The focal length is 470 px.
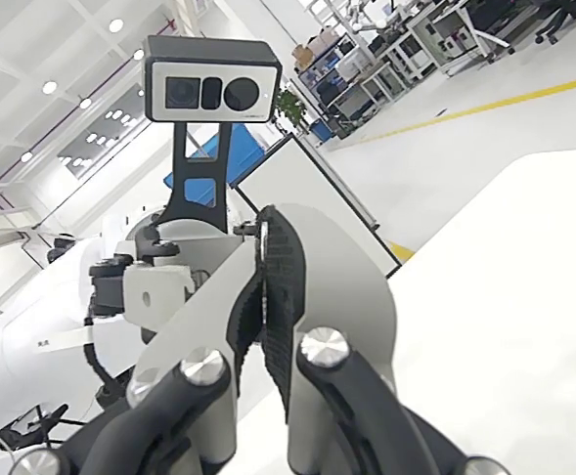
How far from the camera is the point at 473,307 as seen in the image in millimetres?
443

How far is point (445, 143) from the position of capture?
3.807m

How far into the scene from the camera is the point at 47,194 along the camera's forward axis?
19.386ft

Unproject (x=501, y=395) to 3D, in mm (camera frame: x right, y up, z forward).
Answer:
(149, -109, 339)

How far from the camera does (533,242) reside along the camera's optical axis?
1.490 ft

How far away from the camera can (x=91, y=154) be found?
6.088 meters

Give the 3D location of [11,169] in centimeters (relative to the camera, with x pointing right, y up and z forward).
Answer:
(-376.3, 95.3, 594.3)

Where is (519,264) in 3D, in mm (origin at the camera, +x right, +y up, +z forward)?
(209, -23, 443)

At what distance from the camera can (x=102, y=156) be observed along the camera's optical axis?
19.643ft

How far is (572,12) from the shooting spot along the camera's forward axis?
4043 mm

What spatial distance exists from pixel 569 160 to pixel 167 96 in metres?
0.465

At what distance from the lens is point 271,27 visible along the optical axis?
508.5cm

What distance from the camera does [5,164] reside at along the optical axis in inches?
232.52

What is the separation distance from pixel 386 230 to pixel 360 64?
3.748 metres
